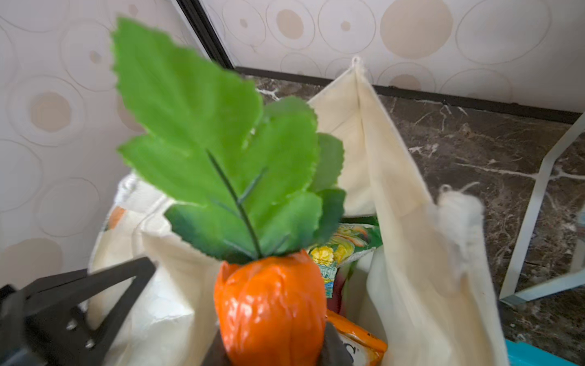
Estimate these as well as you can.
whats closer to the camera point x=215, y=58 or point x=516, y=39 point x=516, y=39
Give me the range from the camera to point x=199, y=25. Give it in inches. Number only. 23.2
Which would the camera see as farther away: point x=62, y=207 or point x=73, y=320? point x=62, y=207
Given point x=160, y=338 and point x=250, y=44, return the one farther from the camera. point x=250, y=44
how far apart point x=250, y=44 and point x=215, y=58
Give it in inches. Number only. 4.1
